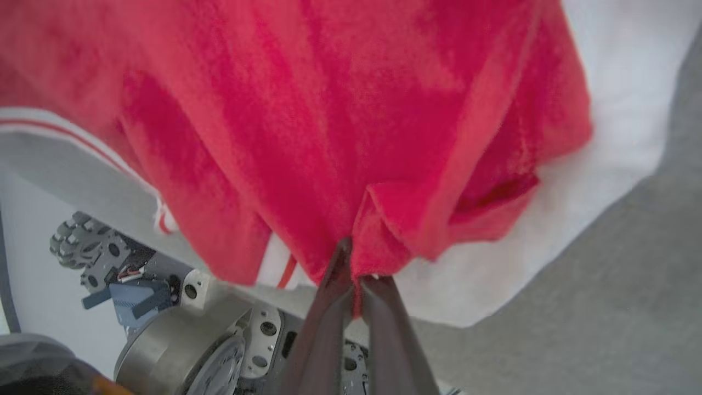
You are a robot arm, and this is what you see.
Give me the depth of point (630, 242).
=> The camera is separated from point (630, 242) by 3.6 in.
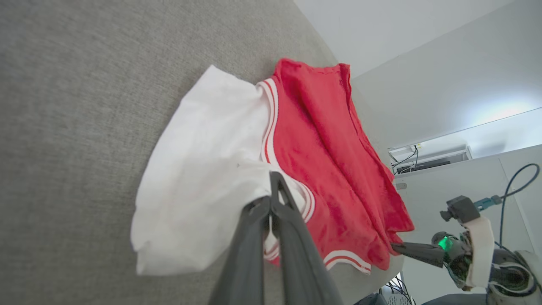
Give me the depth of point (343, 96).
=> The camera is separated from point (343, 96) by 12.8 in.
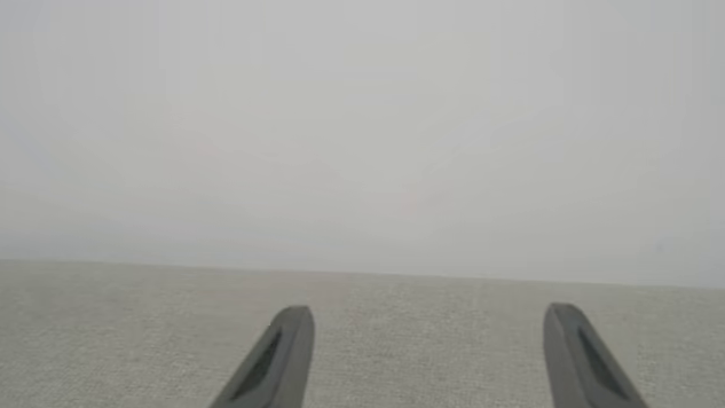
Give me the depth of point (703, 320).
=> The camera is separated from point (703, 320) by 13.5 in.
